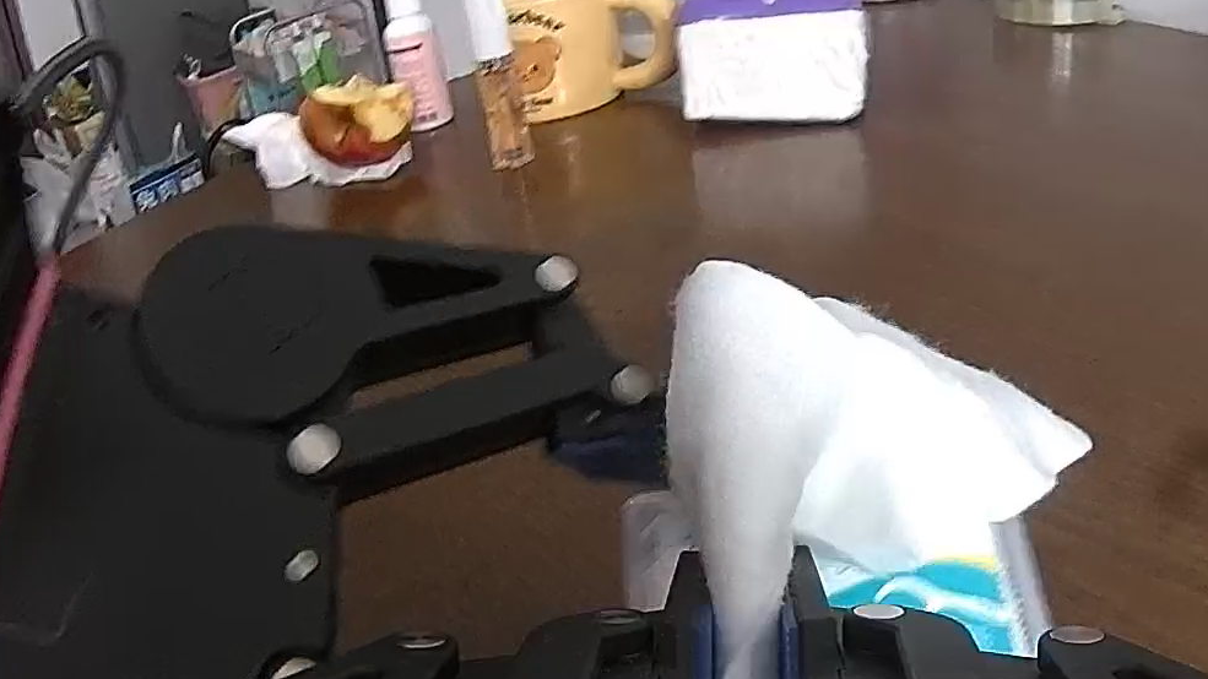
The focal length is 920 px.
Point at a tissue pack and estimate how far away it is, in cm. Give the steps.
Pixel: (795, 56)
Edge pixels: (678, 38), (867, 38)
Apparent size = 867 − 678 = 189 px
True size ≈ 10.3 cm
Distance = focal length × true size ÷ apparent size = 920 × 10.3 ÷ 189 = 50.1 cm
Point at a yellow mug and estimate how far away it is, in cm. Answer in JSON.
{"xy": [570, 68], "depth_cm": 55.6}
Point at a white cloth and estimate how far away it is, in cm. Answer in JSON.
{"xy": [816, 427], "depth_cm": 14.0}
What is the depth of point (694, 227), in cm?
41.0
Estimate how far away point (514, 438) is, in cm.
17.4
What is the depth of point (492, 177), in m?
0.498
